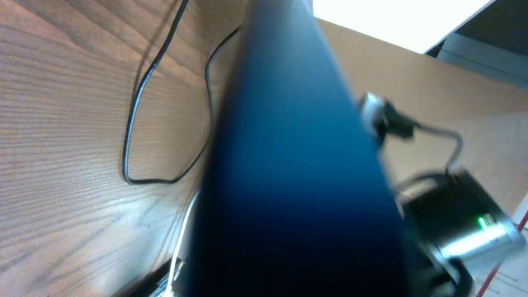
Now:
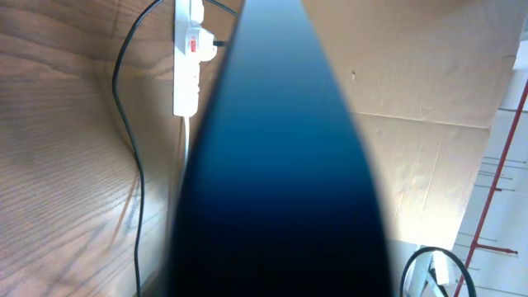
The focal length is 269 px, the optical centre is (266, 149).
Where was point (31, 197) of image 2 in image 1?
[86, 169]
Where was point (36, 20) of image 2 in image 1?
[157, 23]
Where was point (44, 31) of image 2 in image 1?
[157, 33]
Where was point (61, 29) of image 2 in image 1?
[168, 34]
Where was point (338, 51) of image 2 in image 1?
hidden
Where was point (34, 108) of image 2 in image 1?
[123, 93]
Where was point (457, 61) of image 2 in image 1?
[480, 163]
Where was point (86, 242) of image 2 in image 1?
[104, 226]
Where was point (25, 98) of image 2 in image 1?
[121, 83]
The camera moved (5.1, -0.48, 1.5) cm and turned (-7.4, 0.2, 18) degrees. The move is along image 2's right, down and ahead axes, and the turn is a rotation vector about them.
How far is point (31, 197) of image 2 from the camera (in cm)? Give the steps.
Match in image 1: (86, 169)
Lens distortion: small
Corrected for the turn = (86, 169) rotated by (7.4, -0.2, -18) degrees = (97, 189)
Parallax in x = 97 - 31 = 66 px
Pixels from centre = 97 - 266 = -169 px
Depth = (focal length · move right - pixels from centre · move ahead) / parallax = (269 · 5.1 - (-169) · 1.5) / 66 = (1371.9 - (-253.5)) / 66 = 1625.4 / 66 = 24.6 cm
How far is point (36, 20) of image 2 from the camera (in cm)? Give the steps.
Match in image 1: (157, 23)
Lens distortion: small
Corrected for the turn = (157, 23) rotated by (7.4, -0.2, -18) degrees = (108, 22)
Parallax in x = 108 - 36 = 72 px
Pixels from centre = 108 - 266 = -158 px
Depth = (focal length · move right - pixels from centre · move ahead) / parallax = (269 · 5.1 - (-158) · 1.5) / 72 = (1371.9 - (-237)) / 72 = 1608.9 / 72 = 22.3 cm
